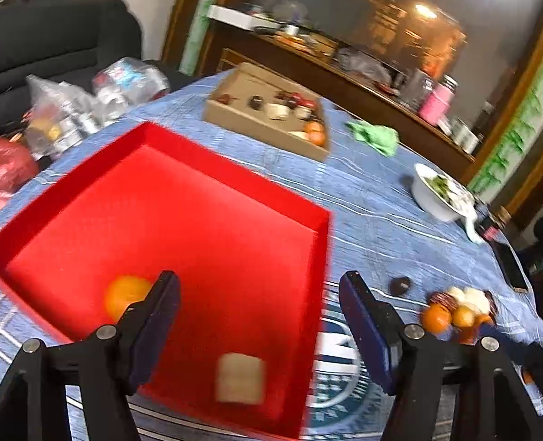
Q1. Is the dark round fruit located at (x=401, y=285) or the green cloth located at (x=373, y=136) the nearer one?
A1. dark round fruit

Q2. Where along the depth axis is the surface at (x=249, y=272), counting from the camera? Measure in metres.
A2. 0.245

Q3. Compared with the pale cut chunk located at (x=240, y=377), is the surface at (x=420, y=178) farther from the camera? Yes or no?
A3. yes

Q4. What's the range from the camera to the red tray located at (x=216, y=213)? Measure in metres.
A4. 0.276

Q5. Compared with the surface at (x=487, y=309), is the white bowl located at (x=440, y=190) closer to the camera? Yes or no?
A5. no

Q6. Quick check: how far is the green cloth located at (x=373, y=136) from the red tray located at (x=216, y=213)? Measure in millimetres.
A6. 496

